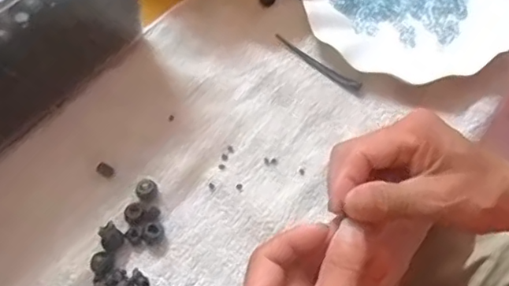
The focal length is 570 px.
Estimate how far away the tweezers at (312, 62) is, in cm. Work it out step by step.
Opposite edges: (277, 39), (360, 89)
Physical size across the view: about 8.3 cm
Apparent size = sqrt((360 - 277)^2 + (89 - 39)^2) = 97 px
Distance from the camera = focal length * physical size / apparent size = 570 * 8.3 / 97 = 48.8 cm
